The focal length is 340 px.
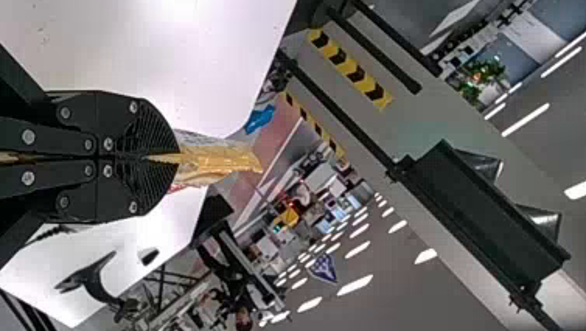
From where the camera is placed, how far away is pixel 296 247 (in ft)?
36.35

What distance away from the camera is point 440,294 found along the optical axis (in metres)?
4.10

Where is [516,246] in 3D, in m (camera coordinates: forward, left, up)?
(1.524, -0.986, -0.357)

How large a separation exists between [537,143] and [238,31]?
675.8cm

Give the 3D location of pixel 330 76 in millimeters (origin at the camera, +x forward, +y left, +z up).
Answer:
(2616, -288, 690)

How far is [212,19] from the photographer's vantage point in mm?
447

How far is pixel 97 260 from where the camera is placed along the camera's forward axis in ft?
3.32

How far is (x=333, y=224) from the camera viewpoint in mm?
11307

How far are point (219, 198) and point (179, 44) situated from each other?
3.69 m

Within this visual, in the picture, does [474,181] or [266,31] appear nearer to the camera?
[266,31]

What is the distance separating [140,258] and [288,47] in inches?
70.51

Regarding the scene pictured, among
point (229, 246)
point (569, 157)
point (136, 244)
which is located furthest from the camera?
point (569, 157)

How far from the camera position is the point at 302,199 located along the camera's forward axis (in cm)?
969.1

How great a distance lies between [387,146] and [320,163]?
5090 millimetres

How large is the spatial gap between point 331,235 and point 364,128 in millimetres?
9047

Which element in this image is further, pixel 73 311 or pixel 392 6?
pixel 392 6

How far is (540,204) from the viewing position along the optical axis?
8.079 feet

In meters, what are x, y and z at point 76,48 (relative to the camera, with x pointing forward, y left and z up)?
(0.335, 0.224, 0.121)

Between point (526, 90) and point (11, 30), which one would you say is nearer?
point (11, 30)

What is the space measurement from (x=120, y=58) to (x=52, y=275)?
0.77 meters

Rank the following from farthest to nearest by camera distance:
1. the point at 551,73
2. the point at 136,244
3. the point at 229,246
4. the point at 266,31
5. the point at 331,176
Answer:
1. the point at 551,73
2. the point at 331,176
3. the point at 229,246
4. the point at 136,244
5. the point at 266,31

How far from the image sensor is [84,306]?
4.104 ft

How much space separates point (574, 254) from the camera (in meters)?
2.26
